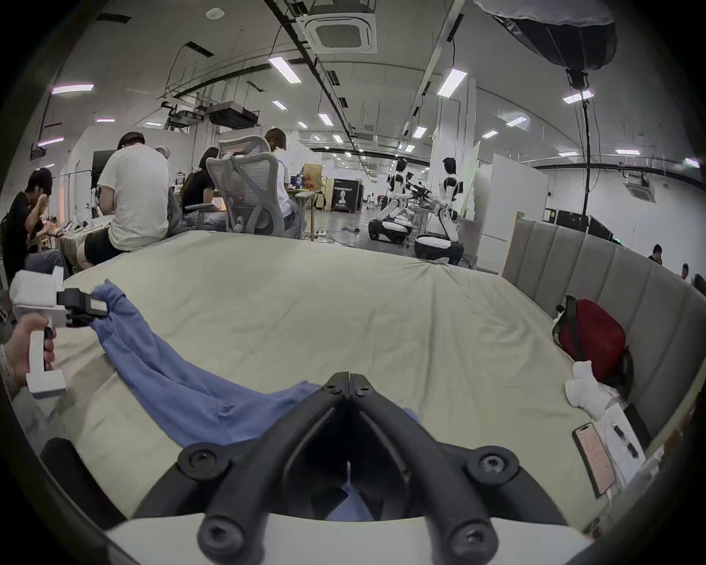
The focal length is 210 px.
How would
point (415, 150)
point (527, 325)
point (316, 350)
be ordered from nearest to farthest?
point (316, 350) → point (527, 325) → point (415, 150)

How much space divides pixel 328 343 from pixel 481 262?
3.033 metres

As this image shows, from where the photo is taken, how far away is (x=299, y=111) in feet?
19.100

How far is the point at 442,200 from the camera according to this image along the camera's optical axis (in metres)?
2.452

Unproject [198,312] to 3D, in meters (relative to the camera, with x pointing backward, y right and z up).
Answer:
(-0.381, -0.343, -0.067)

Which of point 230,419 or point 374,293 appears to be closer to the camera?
point 230,419

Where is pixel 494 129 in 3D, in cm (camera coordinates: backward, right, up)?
(-479.5, 482.0, 523.9)

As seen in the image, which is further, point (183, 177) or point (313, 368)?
point (183, 177)

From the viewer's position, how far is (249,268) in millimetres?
647

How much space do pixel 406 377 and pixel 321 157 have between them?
27.571 ft

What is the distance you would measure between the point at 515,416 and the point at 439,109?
6744 mm

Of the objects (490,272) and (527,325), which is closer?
(527,325)

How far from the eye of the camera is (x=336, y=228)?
4.282 metres

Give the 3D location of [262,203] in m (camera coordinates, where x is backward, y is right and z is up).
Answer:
(-1.089, -0.527, 0.462)

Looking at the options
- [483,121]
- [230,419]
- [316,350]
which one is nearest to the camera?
[230,419]

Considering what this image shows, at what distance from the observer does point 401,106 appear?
5539 mm

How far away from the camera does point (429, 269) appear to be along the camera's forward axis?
0.888 metres

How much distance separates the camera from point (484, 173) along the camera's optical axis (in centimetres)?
257.9

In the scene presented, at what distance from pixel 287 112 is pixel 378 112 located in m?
3.340

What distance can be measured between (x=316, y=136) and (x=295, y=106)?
4.811ft

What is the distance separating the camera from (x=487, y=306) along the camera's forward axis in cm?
59.6

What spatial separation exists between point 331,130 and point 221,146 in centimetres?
750.5

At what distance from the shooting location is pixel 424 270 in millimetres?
856
